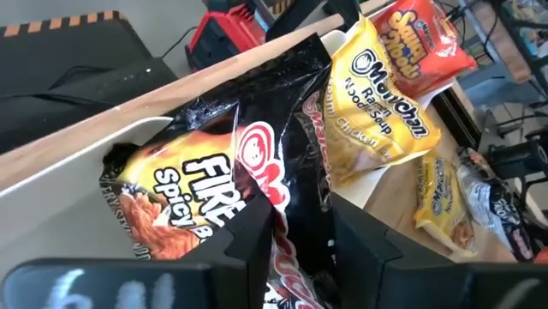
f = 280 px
the dark packet located at 287,249 target offset from the jaw tips (millimetres; positive means left and up and forward) ... (6, -7, -17)
